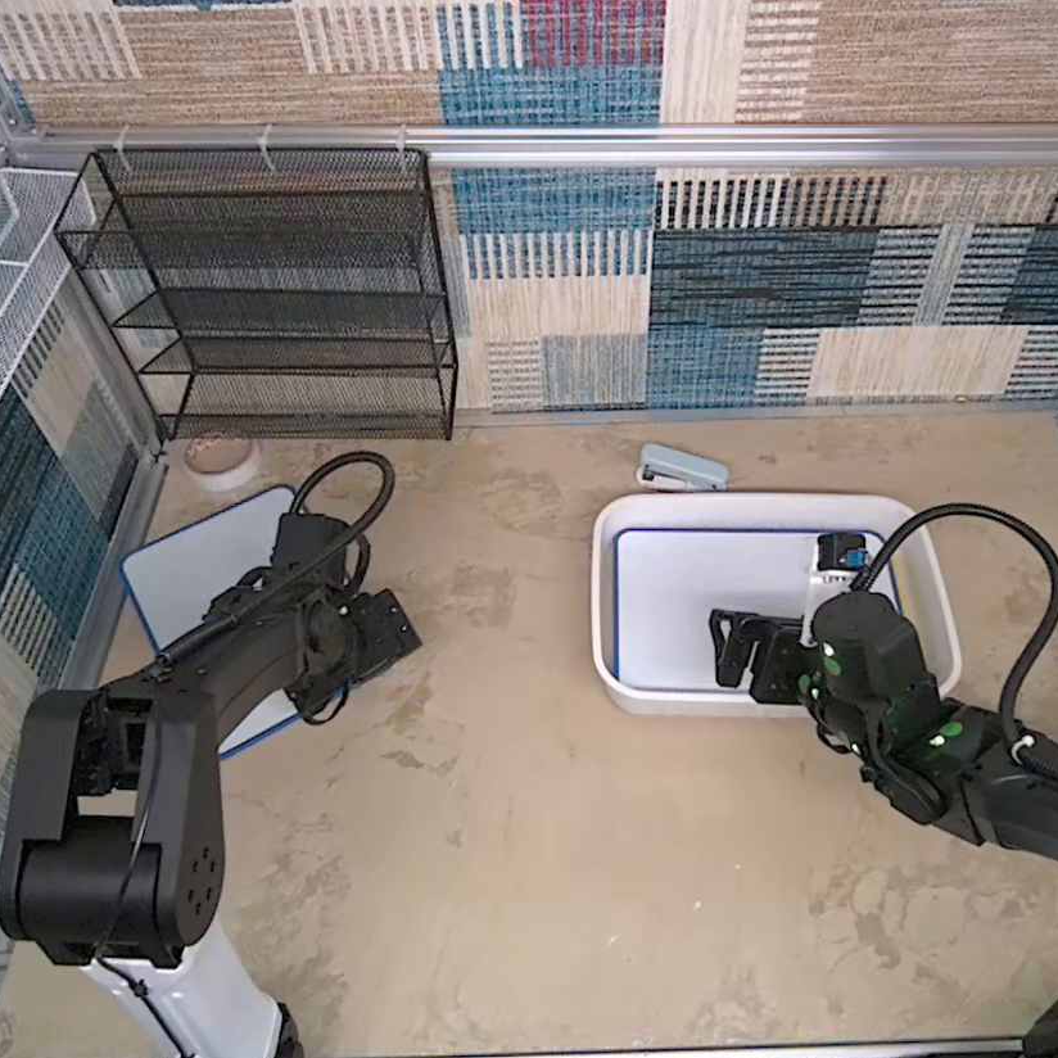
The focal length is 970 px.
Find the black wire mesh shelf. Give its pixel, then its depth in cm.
(253, 293), 111.8 cm
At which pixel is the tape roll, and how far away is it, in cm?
(212, 460), 119.2 cm
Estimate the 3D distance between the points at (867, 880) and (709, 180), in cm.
70.8
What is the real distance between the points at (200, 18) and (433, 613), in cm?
60.6
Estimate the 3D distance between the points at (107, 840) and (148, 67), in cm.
73.6
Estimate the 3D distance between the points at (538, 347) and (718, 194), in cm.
28.7
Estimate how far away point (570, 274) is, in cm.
111.9
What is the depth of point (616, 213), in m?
1.055
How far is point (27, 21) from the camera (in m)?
0.871
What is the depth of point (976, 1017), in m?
0.806
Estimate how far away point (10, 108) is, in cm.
92.9
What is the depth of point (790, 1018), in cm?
80.1
